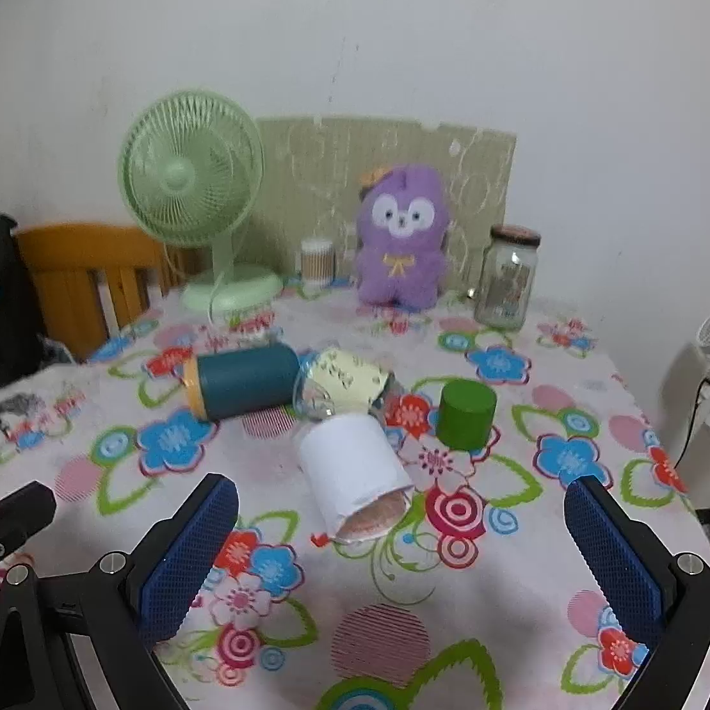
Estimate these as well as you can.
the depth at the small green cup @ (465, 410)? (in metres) roughly 0.320 metres
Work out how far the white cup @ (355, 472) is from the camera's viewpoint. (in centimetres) roughly 23.5 centimetres
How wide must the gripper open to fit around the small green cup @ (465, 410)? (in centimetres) roughly 4.8 centimetres
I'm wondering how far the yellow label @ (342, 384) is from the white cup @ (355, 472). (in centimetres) roughly 9.8 centimetres
